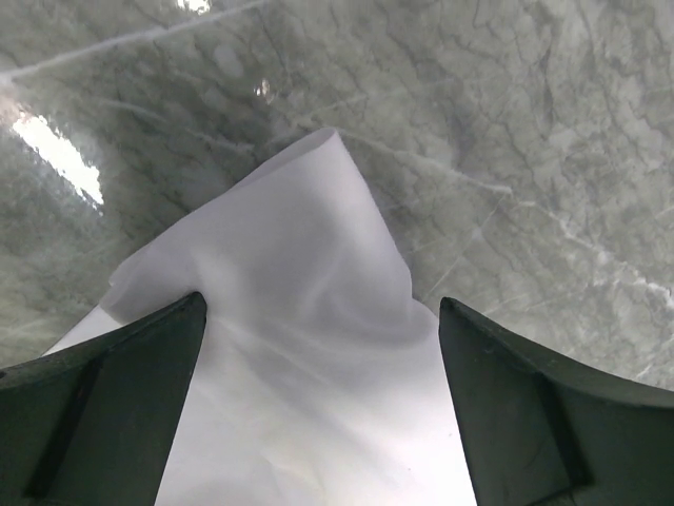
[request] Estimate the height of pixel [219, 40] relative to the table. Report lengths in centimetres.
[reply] around 0.0 cm
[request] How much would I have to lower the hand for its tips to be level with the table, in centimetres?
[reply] around 1.5 cm
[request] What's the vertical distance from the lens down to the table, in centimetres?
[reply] around 14.0 cm
